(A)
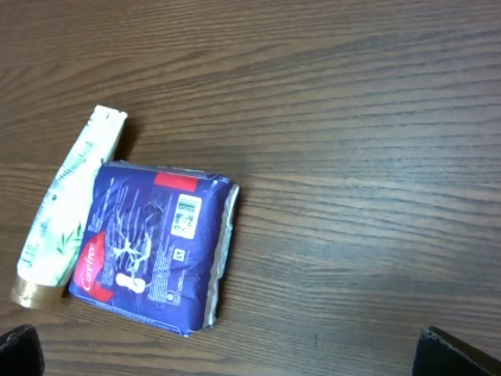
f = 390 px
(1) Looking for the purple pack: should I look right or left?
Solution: left
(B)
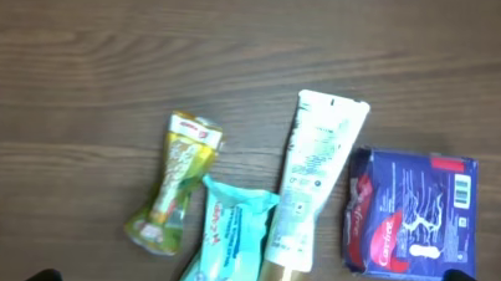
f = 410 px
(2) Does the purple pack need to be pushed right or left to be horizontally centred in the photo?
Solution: left
